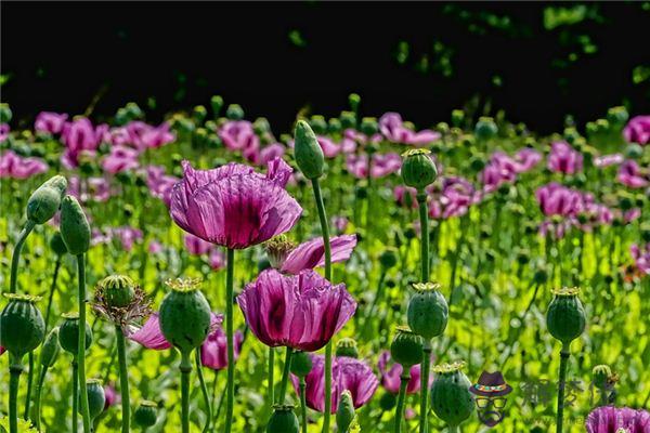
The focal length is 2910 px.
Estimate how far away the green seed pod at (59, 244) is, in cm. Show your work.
Edges: (54, 233), (63, 255)
Actual size ≈ 2.4 cm
Apparent size = √((63 − 54)² + (255 − 233)²) = 24 px
Depth = focal length × actual size ÷ apparent size = 2910 × 2.4 ÷ 24 = 291.0 cm
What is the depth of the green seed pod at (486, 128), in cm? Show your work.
Edges: (474, 129), (498, 129)
Actual size ≈ 4.0 cm
Apparent size = 498 − 474 = 24 px
Depth = focal length × actual size ÷ apparent size = 2910 × 4.0 ÷ 24 = 485.0 cm
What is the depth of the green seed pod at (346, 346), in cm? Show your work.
Edges: (335, 350), (358, 350)
Actual size ≈ 2.1 cm
Apparent size = 358 − 335 = 23 px
Depth = focal length × actual size ÷ apparent size = 2910 × 2.1 ÷ 23 = 265.7 cm
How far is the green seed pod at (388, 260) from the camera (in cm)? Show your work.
Edges: (388, 248), (388, 269)
Actual size ≈ 2.4 cm
Apparent size = 269 − 248 = 21 px
Depth = focal length × actual size ÷ apparent size = 2910 × 2.4 ÷ 21 = 332.6 cm
